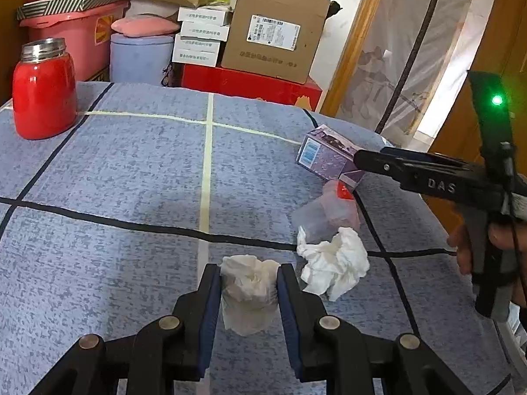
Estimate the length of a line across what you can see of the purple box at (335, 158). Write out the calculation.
Real size ~ 7.0 cm
Endpoints: (304, 140), (363, 175)
Size in pixels = sqrt((363 - 304)**2 + (175 - 140)**2) = 69 px
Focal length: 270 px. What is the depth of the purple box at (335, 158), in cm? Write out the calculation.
Distance from the camera = focal length * real size / size in pixels = 270 * 7.0 / 69 = 27.4 cm
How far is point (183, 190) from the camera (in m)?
0.211
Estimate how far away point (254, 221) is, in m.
0.206
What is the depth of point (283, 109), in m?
0.400
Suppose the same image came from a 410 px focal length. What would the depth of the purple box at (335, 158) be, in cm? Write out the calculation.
Distance from the camera = focal length * real size / size in pixels = 410 * 7.0 / 69 = 41.6 cm
